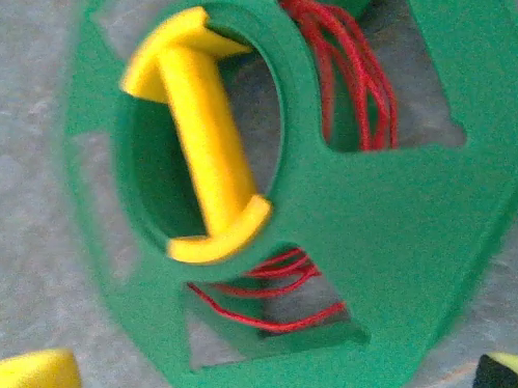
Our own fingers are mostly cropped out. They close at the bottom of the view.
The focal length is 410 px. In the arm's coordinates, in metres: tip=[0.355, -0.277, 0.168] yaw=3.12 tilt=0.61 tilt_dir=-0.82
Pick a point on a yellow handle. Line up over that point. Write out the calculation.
Yellow handle: at (205, 141)
Where the gripper would land: (348, 314)
Error right in the picture ≈ -0.065 m
Error up in the picture ≈ 0.070 m
Picture right, in the arm's axes = (cos(yaw), sin(yaw)) = (cos(3.12), sin(3.12)) = (-1.000, 0.022)
Picture up, in the arm's axes = (-sin(yaw), cos(yaw)) = (-0.022, -1.000)
Move = error right × picture right + error up × picture up = -0.065 × (-1.000, 0.022) + 0.070 × (-0.022, -1.000) = (0.063, -0.071) m
Goal = tip + move = (0.355, -0.277) + (0.063, -0.071) = (0.418, -0.348) m
Length of the move = √(0.063² + (-0.071)²) = 0.095 m
Already lined up (within 0.02 m)? 0.095 ≥ 0.02, so no
